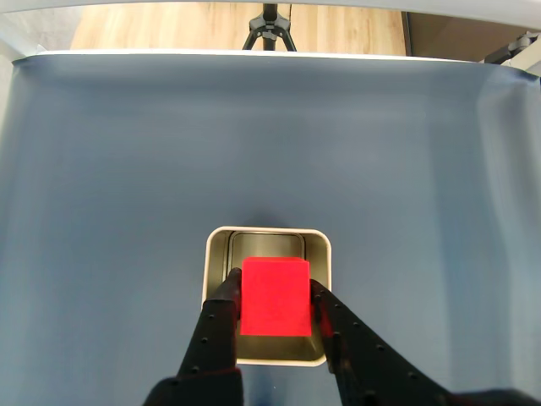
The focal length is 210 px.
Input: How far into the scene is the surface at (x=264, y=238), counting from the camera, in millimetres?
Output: approx. 187 mm
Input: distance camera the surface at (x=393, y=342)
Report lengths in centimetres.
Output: approx. 19.0 cm
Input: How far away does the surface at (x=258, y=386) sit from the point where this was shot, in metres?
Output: approx. 0.183 m
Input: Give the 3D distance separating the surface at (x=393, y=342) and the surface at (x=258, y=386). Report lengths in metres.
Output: approx. 0.129 m
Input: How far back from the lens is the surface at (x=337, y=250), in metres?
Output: approx. 0.194 m
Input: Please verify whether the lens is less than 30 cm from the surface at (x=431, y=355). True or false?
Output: true
